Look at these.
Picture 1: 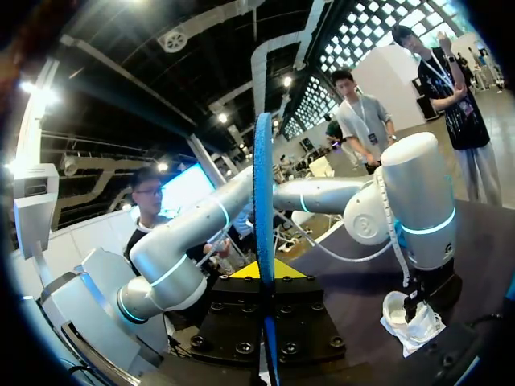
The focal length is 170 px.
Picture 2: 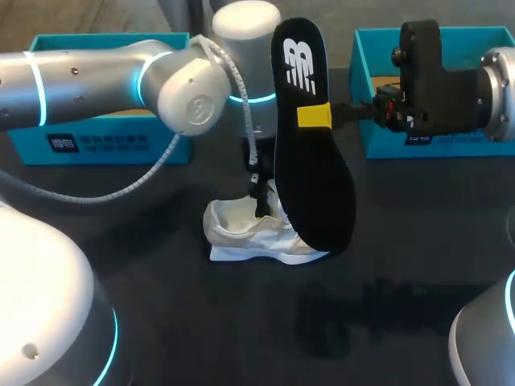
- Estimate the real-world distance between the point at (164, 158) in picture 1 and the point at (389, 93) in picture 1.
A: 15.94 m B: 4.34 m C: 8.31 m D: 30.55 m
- C
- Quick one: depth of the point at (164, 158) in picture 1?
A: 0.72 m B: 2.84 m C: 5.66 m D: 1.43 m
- C
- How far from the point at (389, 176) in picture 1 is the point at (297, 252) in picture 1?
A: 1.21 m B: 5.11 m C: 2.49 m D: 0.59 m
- C
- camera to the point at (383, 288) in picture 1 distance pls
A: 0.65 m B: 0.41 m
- B
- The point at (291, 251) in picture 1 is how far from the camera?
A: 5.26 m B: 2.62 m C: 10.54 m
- B
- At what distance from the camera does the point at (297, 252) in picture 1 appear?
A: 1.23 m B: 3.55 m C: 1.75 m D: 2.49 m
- D
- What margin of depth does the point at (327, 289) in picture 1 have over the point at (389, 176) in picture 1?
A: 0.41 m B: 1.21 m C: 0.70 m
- A
